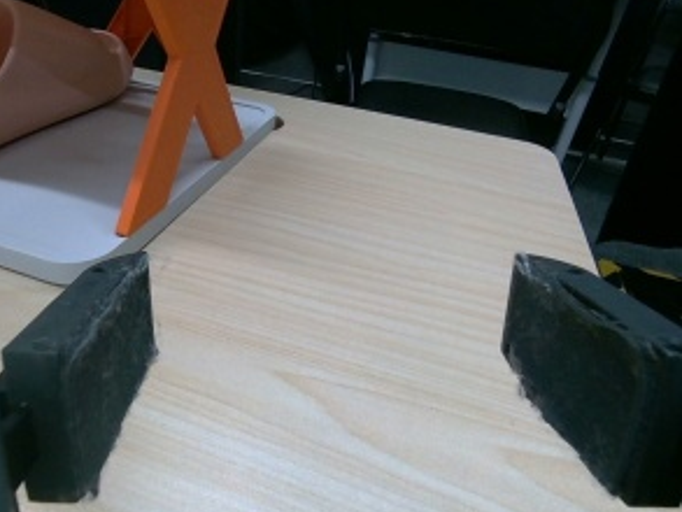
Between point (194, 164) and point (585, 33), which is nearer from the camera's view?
point (194, 164)

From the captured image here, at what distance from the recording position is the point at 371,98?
1194 mm

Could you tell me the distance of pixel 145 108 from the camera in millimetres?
388

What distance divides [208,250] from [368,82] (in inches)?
44.88

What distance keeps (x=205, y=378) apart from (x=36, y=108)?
0.794 ft

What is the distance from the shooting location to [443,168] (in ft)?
1.30

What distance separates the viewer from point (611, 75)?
6.154 ft

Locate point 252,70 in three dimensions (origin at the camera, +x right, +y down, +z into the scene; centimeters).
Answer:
(-40.7, -85.0, 227.8)

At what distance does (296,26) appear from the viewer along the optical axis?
2218 millimetres

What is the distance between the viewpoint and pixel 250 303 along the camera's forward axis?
0.758 feet

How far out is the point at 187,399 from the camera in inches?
7.15

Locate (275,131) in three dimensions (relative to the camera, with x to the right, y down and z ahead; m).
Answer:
(-0.054, -0.103, 0.412)

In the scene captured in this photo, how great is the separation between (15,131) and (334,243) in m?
0.22

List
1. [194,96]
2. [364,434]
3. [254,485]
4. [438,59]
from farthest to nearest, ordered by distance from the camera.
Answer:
[438,59] → [194,96] → [364,434] → [254,485]

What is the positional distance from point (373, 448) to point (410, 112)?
1.05 meters

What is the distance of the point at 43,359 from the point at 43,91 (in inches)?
12.88

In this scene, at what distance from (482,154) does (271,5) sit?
6.497 ft

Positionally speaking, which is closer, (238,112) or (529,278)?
(529,278)

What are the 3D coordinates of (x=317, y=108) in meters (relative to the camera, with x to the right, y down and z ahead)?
(-0.023, -0.139, 0.474)

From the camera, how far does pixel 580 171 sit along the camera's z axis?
212.2cm

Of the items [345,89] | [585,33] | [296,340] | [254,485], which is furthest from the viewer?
[345,89]

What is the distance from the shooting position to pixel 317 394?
0.20m

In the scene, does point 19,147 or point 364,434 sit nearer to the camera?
point 364,434
